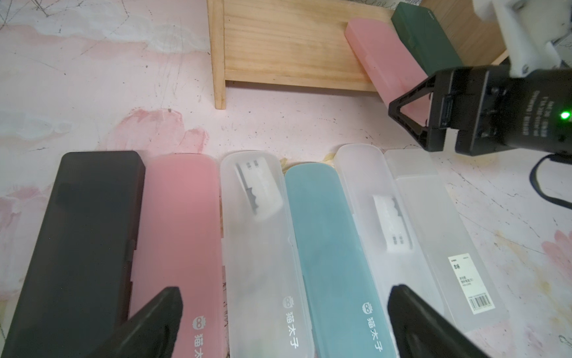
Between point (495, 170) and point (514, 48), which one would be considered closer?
point (514, 48)

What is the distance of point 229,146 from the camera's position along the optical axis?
296 millimetres

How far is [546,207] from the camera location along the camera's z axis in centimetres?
37.4

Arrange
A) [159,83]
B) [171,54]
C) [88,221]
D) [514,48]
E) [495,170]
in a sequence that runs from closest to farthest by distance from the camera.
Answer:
[514,48], [88,221], [159,83], [171,54], [495,170]

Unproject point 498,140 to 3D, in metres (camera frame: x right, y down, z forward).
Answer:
(0.176, -0.030, 0.182)

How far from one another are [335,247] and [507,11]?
24.1cm

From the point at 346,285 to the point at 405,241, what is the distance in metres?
0.100

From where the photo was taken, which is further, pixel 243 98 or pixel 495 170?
pixel 495 170

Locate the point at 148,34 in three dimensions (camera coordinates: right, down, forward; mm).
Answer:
(-223, -219, 352)

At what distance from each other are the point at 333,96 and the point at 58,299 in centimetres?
40.3

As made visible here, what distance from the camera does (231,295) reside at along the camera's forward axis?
0.676ft

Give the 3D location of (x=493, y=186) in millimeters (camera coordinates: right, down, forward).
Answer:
(348, 11, 370)

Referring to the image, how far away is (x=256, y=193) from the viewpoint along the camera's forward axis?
0.257m

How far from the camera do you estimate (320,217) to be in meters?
0.263

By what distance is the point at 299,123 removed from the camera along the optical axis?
0.339 m

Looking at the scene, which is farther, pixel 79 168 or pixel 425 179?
pixel 425 179

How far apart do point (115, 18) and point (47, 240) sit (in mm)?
341

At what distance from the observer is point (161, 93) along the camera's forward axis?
0.309 metres

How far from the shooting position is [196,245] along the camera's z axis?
0.716ft

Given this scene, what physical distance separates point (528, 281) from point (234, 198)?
40.7cm

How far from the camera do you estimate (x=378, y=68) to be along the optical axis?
29.1cm

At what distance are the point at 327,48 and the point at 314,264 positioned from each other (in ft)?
0.922

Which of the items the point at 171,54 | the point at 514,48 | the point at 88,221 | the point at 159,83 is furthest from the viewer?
the point at 171,54
